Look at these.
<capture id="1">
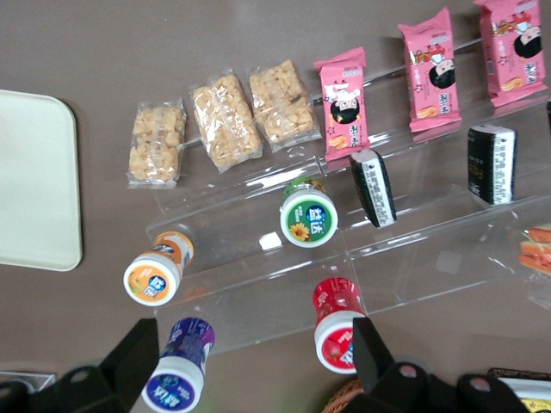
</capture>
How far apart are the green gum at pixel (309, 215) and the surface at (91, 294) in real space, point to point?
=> 43.3 centimeters
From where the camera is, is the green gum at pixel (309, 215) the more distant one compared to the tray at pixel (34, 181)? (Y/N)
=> N
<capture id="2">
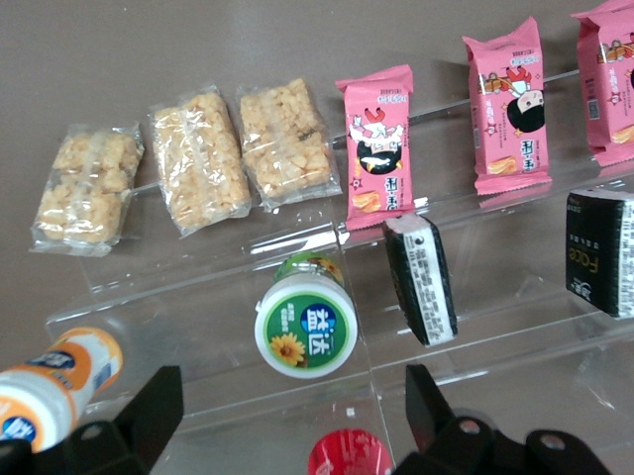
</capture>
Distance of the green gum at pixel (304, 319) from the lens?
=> 20.1 centimeters
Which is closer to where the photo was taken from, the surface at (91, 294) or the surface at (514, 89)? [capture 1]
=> the surface at (514, 89)
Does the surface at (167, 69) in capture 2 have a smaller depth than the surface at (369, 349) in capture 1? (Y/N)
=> N
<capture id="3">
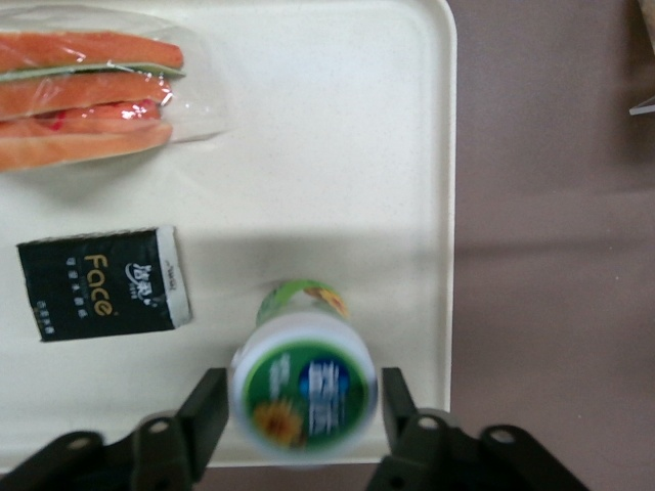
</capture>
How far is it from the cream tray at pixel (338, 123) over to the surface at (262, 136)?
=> 4.1 centimeters
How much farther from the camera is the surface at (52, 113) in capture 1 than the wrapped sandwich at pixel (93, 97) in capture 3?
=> 30.0 centimeters
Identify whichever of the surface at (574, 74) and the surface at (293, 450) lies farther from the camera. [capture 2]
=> the surface at (293, 450)
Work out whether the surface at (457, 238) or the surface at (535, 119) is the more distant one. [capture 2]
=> the surface at (457, 238)
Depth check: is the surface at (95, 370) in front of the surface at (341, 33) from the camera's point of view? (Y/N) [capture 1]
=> Y
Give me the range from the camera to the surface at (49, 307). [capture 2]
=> 37.8 centimeters
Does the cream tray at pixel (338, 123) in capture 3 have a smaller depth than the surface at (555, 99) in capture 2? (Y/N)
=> Y
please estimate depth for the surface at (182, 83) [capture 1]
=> 44.6 centimeters
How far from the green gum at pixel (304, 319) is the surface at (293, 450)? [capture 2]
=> 27.0 centimeters
